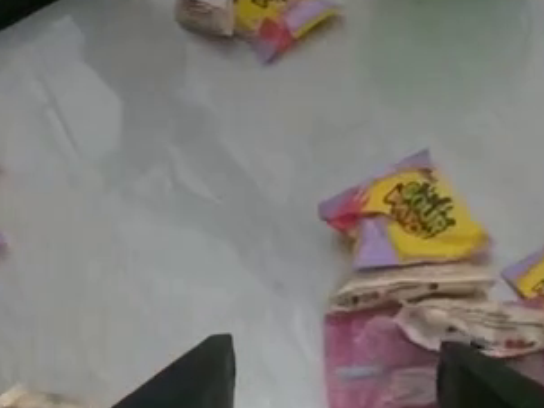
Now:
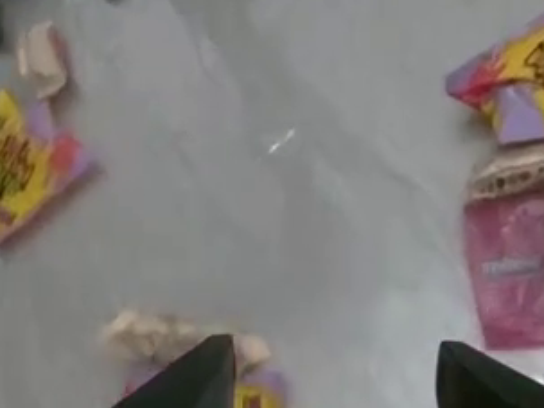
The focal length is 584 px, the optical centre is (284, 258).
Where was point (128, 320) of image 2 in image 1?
[15, 396]
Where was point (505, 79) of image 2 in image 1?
[367, 212]
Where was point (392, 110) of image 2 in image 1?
[276, 224]
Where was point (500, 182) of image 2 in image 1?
[354, 299]
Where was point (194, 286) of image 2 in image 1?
[82, 368]
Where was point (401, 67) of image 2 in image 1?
[288, 187]
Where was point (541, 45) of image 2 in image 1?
[399, 186]
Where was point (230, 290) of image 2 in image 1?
[115, 374]
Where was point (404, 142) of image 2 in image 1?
[283, 254]
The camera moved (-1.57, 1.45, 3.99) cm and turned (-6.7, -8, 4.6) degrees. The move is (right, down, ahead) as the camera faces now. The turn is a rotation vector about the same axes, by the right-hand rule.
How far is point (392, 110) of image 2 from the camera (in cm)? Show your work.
Match in image 1: (276, 224)
Lens distortion: small
Corrected for the turn = (276, 224) rotated by (6.7, 8, -4.6) degrees = (353, 152)
Parallax in y = 152 - 110 = 42 px
Pixels from centre = 152 - 258 = -106 px
Depth = (focal length × move down - pixels from centre × move ahead) / parallax = (584 × 1.45 - (-106) × 3.99) / 42 = (846.8 - (-422.94)) / 42 = 1269.74 / 42 = 30.2 cm
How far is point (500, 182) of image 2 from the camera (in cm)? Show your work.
Match in image 1: (354, 299)
Lens distortion: small
Corrected for the turn = (354, 299) rotated by (6.7, 8, -4.6) degrees = (439, 222)
Parallax in x = 439 - 500 = -61 px
Pixels from centre = 439 - 284 = 155 px
Depth = (focal length × move right - pixels from centre × move ahead) / parallax = (584 × (-1.57) - 155 × 3.99) / (-61) = (-916.88 - 618.45) / (-61) = -1535.33 / (-61) = 25.2 cm
